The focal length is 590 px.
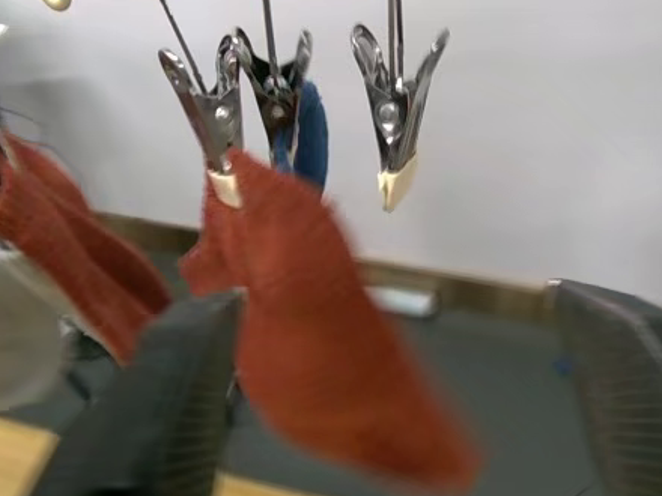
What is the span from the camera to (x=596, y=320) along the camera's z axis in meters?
0.087

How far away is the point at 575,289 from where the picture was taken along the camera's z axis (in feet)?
0.325

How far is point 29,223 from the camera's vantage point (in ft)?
0.897

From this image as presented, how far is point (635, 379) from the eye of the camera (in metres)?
0.075

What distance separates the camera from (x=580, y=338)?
9.4cm

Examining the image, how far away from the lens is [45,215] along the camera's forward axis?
280mm

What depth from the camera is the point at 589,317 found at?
0.090 meters

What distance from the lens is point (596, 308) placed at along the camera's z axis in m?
0.088
